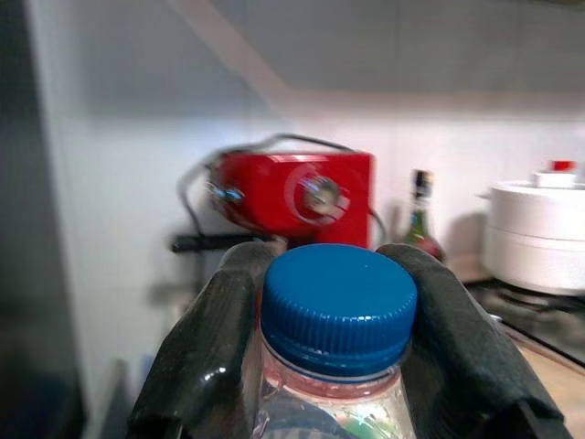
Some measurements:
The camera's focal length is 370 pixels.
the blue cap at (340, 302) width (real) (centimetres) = 2.7
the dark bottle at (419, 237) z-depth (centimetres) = 64.7
